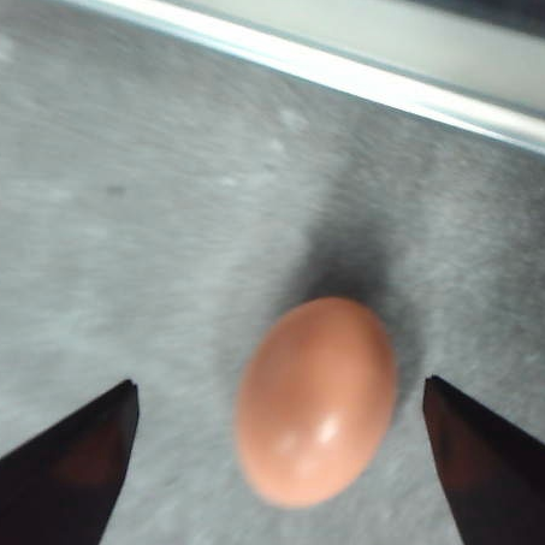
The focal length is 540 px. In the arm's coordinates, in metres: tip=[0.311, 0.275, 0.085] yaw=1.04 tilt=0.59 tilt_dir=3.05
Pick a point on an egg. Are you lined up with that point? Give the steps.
Egg: at (317, 390)
Where the gripper would land: (303, 390)
Offset right in the picture ≈ 0.003 m
Offset up in the picture ≈ 0.001 m
Picture right, in the arm's axes = (cos(yaw), sin(yaw)) = (cos(1.04), sin(1.04)) = (0.506, 0.862)
Picture up, in the arm's axes = (-sin(yaw), cos(yaw)) = (-0.862, 0.506)
Move = offset right × picture right + offset up × picture up = 0.003 × (0.506, 0.862) + 0.001 × (-0.862, 0.506) = (0.001, 0.003) m
Goal = tip + move = (0.311, 0.275) + (0.001, 0.003) = (0.312, 0.278) m
Length of the move = √(0.001² + 0.003²) = 0.003 m
Lined up (within 0.02 m)? 0.003 < 0.02, so yes
